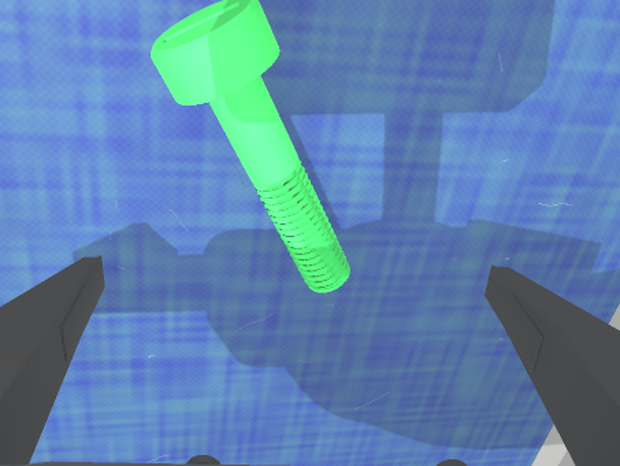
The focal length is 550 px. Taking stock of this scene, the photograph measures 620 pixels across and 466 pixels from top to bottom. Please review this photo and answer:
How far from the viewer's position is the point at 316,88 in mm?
164

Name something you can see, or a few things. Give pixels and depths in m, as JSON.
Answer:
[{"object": "bolt", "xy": [252, 124], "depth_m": 0.142}]

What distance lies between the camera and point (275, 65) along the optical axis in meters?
0.157

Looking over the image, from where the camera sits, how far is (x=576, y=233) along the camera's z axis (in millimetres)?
220

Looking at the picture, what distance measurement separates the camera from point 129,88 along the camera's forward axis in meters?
0.152

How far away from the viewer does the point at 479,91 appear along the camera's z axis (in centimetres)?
17.6

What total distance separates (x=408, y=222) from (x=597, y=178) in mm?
71

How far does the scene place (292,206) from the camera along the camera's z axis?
15.9cm

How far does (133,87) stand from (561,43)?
5.17 inches

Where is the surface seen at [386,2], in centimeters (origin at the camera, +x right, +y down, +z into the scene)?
(2.2, -6.6, 15.4)

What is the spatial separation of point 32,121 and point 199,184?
52 millimetres

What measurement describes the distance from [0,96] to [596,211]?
0.208 metres

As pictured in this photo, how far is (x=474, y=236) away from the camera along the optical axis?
21.0cm

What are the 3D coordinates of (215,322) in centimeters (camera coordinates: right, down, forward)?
(-3.6, 3.4, 20.8)

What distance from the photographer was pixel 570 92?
183 mm
